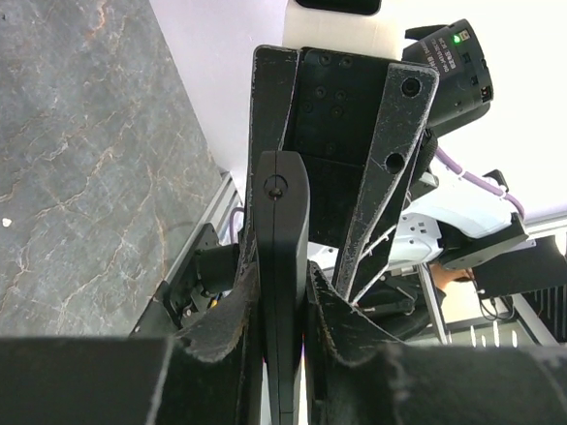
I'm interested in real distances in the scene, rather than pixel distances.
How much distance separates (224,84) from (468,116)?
52.4cm

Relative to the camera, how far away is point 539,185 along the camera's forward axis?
2.503ft

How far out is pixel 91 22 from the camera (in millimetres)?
443

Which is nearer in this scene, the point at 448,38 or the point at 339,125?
the point at 339,125

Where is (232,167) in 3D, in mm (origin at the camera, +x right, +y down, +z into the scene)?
(-104, -90, 778)

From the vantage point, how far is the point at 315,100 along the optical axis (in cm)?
18.2

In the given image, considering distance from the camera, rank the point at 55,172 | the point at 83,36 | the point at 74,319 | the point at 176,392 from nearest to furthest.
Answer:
the point at 176,392, the point at 74,319, the point at 55,172, the point at 83,36

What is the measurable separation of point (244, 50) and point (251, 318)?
66.4 cm

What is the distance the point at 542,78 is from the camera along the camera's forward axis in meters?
0.67

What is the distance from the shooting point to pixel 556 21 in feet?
2.06

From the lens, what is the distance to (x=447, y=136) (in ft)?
2.39

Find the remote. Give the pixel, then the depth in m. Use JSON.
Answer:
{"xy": [282, 248], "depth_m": 0.088}

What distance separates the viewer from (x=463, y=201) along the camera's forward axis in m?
0.39

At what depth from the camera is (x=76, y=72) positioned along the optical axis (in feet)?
1.29

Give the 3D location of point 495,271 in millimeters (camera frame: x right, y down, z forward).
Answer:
(544, 152, 955)

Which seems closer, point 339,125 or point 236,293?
point 236,293

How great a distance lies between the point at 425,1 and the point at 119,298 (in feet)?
2.11

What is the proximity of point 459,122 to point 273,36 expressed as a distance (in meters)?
0.48
